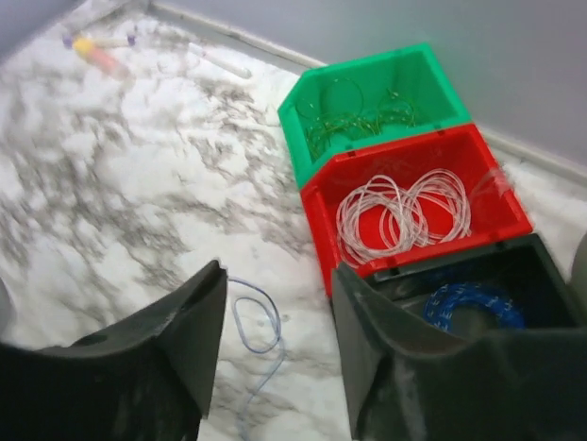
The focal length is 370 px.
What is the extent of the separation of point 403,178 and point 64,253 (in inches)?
15.69

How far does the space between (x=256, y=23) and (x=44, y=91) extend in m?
0.344

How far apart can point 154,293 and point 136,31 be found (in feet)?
1.522

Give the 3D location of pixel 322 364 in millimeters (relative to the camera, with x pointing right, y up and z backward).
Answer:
(27, -135, -345)

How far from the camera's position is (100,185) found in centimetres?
47.5

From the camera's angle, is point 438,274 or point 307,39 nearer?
point 438,274

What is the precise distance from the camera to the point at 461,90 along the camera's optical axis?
16.94 inches

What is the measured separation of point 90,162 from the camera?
0.494 metres

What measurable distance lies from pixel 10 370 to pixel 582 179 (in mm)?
508

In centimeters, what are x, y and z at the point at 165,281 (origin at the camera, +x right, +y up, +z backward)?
(-13.9, -6.7, -40.3)

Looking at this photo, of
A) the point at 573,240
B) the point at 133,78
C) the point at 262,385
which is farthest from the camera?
the point at 133,78

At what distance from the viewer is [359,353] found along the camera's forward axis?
0.294 ft

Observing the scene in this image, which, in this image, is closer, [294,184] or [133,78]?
[294,184]

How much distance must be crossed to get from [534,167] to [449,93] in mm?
142

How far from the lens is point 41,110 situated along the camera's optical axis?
0.553m

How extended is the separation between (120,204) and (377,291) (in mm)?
329

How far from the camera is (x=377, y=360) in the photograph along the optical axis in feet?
0.229

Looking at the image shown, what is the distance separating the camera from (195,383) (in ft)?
0.321

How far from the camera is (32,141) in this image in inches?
20.68

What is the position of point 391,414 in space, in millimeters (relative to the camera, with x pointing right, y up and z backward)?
(17, -33, -63)

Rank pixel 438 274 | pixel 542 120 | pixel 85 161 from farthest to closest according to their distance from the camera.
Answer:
1. pixel 85 161
2. pixel 542 120
3. pixel 438 274

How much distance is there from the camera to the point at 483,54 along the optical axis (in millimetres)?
382

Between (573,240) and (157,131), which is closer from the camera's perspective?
(573,240)
